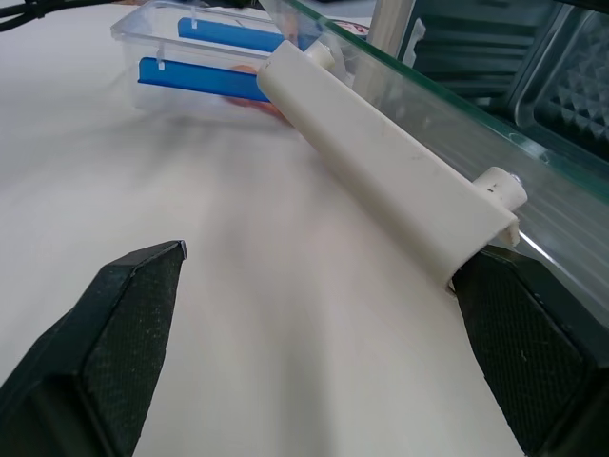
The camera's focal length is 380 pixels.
### The surface at (147, 103) to the food container seen at (205, 63), how far in centimetres? Reply in plain English.
7.6 centimetres

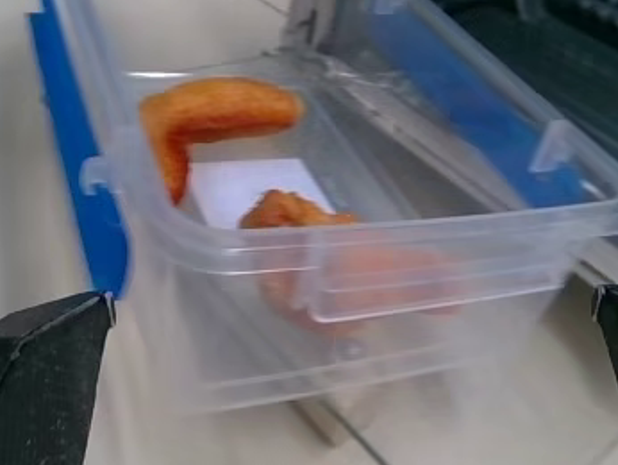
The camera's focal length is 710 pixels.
### The surface at (58, 276) to the surface at (356, 74), how far in centimetres? Reply in plain English.
18.5 centimetres

